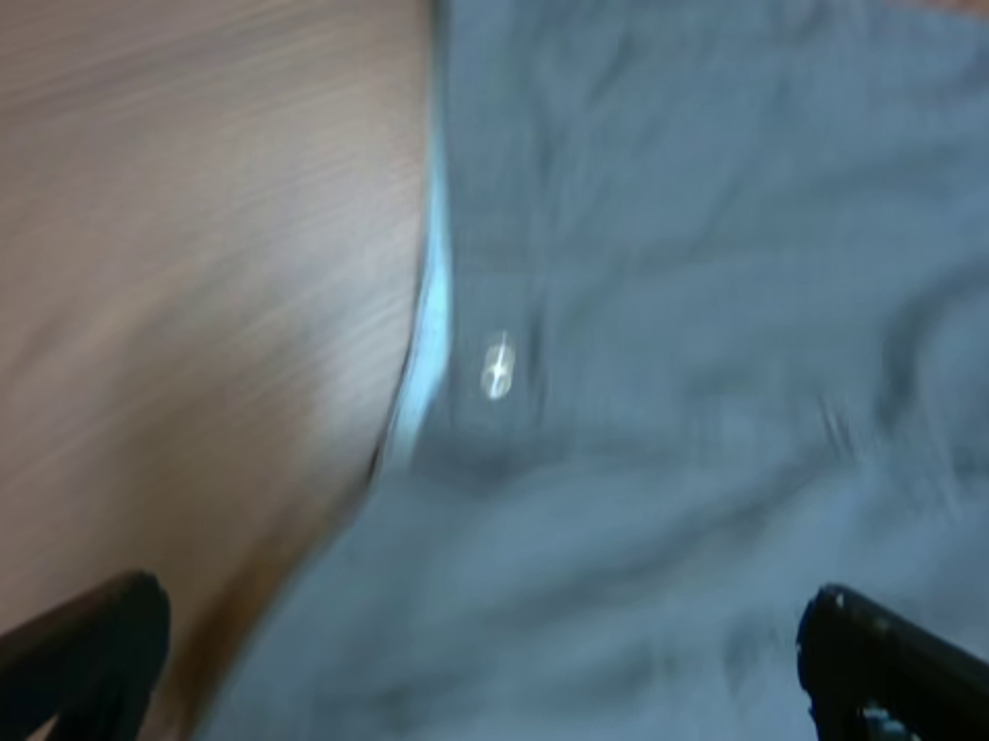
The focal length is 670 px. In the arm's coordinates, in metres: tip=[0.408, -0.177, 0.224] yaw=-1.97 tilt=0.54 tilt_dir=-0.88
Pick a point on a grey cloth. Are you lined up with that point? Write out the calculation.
Grey cloth: pixel (800, 198)
Spot straight below the gripper: (355, 449)
Error right in the image ≈ 0.249 m
Error up in the image ≈ 0.140 m
Image right, in the arm's axes = (cos(yaw), sin(yaw)) = (cos(-1.97), sin(-1.97)) = (-0.389, -0.921)
Image up, in the arm's axes = (-sin(yaw), cos(yaw)) = (0.921, -0.389)
Move = error right × image right + error up × image up = 0.249 × (-0.389, -0.921) + 0.140 × (0.921, -0.389) = (0.032, -0.284) m
New position = tip + move = (0.408, -0.177) + (0.032, -0.284) = (0.440, -0.461) m
Length of the move = √(0.032² + (-0.284)²) = 0.286 m
Lined up (within 0.02 m)? 0.286 ≥ 0.02, so no
